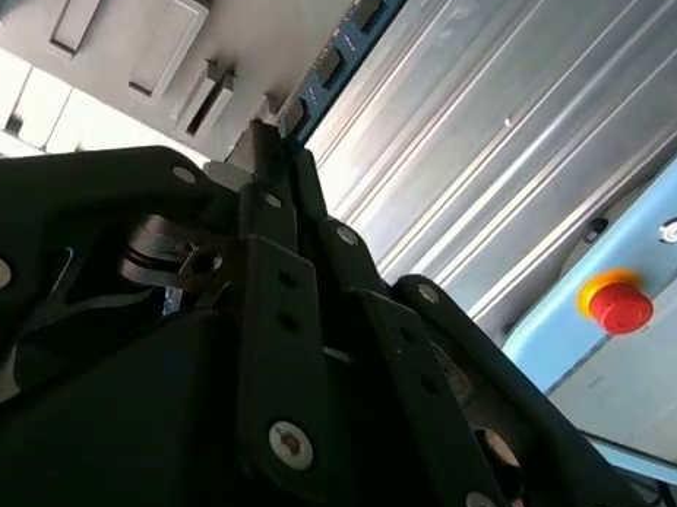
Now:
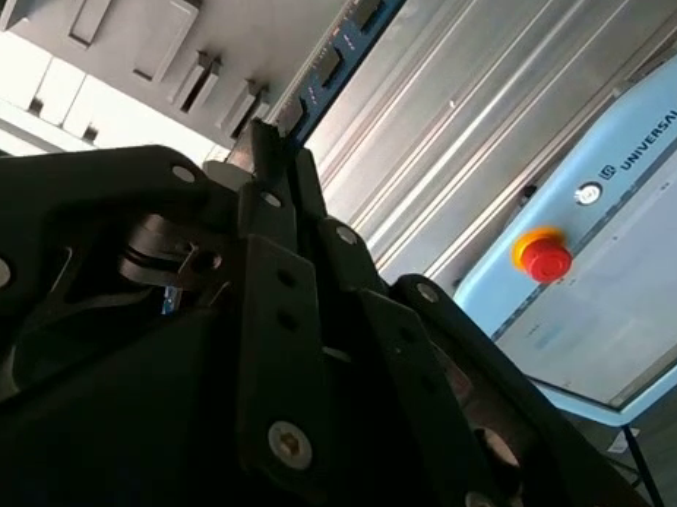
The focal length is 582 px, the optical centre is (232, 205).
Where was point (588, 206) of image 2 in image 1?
[673, 245]
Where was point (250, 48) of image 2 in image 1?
[271, 57]
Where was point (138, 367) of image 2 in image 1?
on the gripper
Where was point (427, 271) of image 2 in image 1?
[470, 312]
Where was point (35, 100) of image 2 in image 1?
[13, 117]
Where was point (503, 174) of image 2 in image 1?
[564, 203]
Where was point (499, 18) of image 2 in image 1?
[572, 20]
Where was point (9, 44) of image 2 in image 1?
out of view
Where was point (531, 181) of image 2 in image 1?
[598, 212]
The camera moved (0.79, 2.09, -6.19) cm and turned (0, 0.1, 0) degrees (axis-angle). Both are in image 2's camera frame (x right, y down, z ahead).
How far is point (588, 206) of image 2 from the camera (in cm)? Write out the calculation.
In image 1: (673, 245)
Lens distortion: too large to triangulate
Estimated depth ≈ 37.5 cm
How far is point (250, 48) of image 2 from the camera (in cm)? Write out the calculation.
In image 1: (271, 57)
Lens distortion: small
Corrected for the turn = (271, 57) rotated by (0, -0.1, 0) degrees = (270, 57)
Parallax in x = 270 − 250 = 20 px
Pixels from centre = 270 − 232 = 38 px
Depth = (focal length × move right − pixels from centre × move ahead) / parallax = (582 × 0.79 − 38 × (-6.19)) / 20 = (459.78 − (-235.22)) / 20 = 695 / 20 = 34.8 cm
